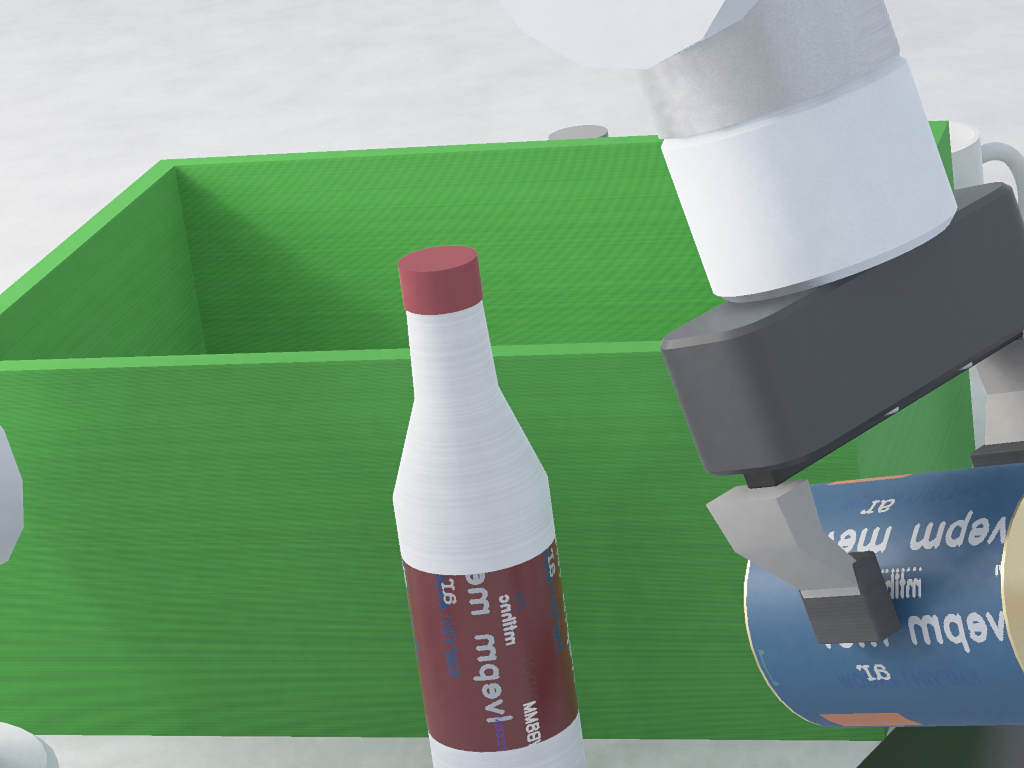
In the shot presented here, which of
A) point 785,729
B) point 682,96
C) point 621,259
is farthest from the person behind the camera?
point 621,259

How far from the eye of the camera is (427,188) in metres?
1.525

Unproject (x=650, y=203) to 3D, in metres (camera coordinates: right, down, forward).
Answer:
(0.067, -0.087, 1.497)

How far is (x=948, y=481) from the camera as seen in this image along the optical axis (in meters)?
0.880

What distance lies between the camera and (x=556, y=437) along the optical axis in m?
1.234

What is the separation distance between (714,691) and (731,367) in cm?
44.1

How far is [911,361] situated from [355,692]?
0.490 metres

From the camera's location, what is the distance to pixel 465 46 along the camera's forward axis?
2.420 m

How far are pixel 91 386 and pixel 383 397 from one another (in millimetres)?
127

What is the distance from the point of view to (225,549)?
1293mm

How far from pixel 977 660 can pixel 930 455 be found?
53.2cm

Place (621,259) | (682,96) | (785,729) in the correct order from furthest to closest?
(621,259), (785,729), (682,96)

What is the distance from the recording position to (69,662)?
1.334 metres

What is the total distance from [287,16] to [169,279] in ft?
3.548

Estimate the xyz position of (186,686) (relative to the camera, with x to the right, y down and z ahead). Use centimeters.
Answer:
(-13.9, 12.9, 132.3)

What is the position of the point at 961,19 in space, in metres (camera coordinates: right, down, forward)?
(0.334, -0.271, 2.303)

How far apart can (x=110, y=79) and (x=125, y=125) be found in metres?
0.154

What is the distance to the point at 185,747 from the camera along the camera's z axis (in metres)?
1.322

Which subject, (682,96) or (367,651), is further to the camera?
(367,651)

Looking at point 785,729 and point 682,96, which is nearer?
point 682,96

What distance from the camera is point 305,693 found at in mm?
1309

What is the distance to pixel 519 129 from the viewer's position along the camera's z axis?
2.174 meters
